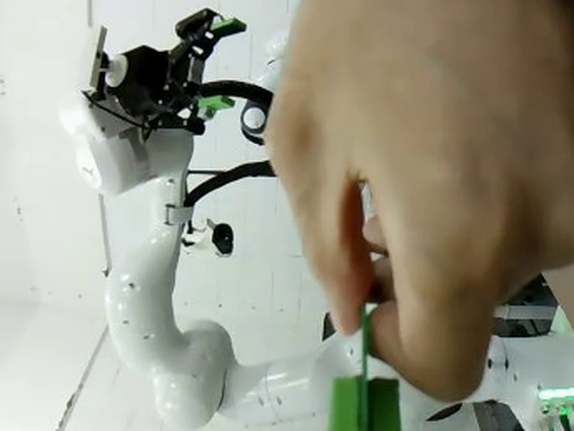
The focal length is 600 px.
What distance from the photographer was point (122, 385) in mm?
3510

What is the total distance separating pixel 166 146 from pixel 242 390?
424 millimetres

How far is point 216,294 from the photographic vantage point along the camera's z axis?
3.968 metres

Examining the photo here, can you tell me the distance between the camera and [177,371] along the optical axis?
0.926 meters

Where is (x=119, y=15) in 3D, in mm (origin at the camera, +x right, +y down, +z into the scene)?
(-917, -1070, 3033)

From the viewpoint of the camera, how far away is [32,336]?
379.3cm

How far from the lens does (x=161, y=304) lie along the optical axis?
0.920 m

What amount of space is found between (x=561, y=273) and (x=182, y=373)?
1.948 feet

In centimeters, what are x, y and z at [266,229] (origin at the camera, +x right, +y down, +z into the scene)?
(-13.0, 8.6, 367.7)

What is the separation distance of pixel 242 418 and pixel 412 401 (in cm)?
29.6

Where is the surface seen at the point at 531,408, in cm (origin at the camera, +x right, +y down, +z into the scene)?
(39.9, 31.8, 89.5)

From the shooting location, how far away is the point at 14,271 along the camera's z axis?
3.910 meters

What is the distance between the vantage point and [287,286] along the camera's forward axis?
3.867 meters

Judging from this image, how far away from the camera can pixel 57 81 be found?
3.229m

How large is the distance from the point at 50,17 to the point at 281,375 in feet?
9.185

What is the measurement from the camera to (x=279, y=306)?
3942 millimetres

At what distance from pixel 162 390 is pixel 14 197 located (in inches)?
124.03

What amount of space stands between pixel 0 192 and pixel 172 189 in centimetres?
319.7
